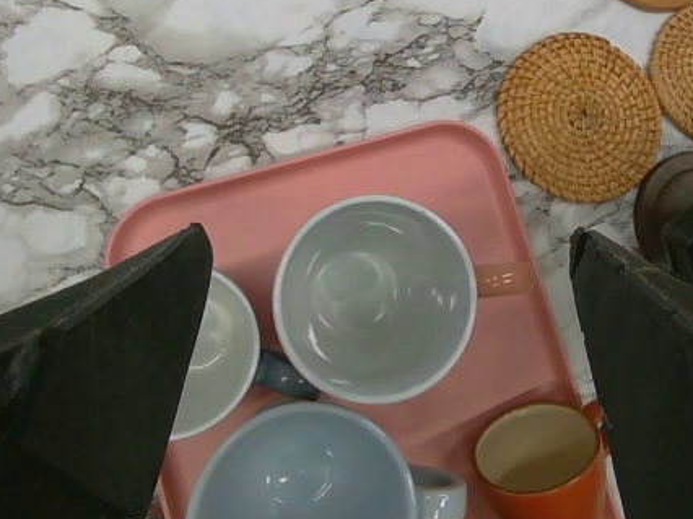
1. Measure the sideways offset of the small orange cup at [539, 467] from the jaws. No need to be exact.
Right 0.07 m.
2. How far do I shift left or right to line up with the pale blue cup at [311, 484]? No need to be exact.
Left 0.04 m.
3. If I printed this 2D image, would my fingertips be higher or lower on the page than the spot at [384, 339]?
Higher.
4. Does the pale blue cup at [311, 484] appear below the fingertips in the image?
Yes.
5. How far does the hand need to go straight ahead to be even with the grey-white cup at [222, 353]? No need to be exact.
0.03 m.
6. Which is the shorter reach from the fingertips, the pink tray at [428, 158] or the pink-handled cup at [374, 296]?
The pink-handled cup.
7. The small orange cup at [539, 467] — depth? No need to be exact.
0.32 m.
